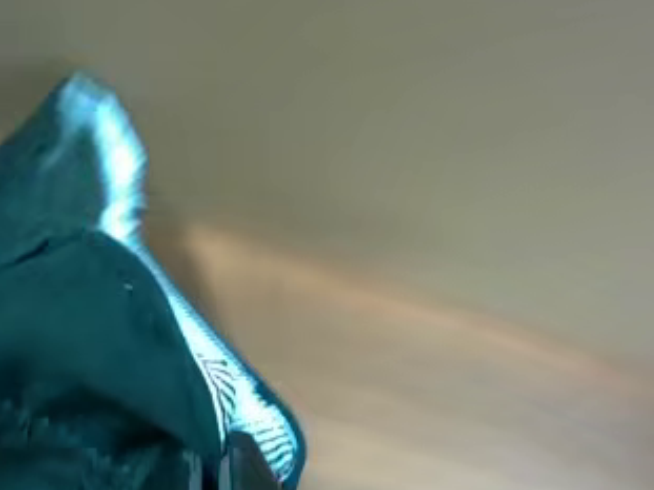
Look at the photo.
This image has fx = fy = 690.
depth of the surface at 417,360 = 24 inches
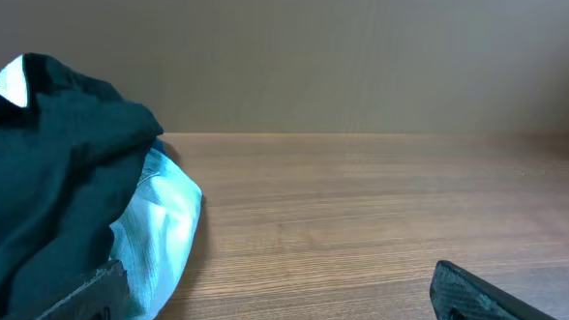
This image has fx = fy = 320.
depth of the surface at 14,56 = 19 inches
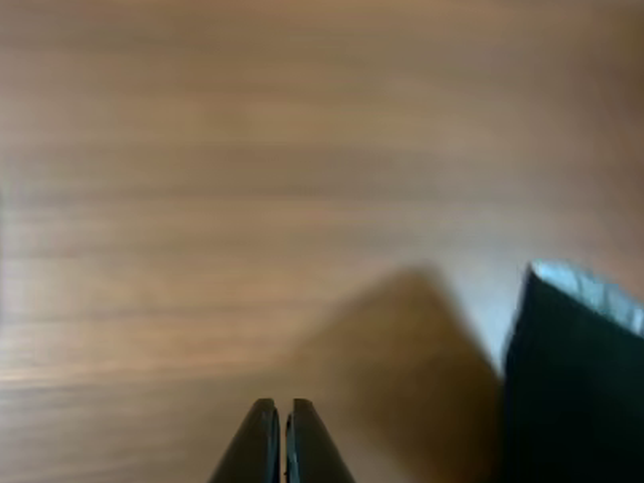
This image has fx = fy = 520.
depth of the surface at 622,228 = 23 inches
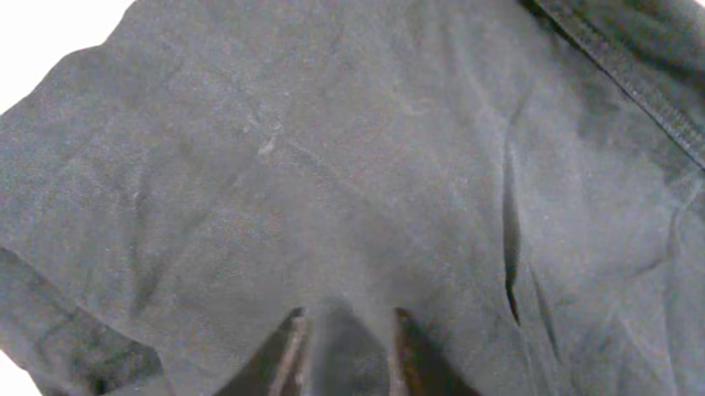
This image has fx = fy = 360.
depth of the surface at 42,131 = 6 inches
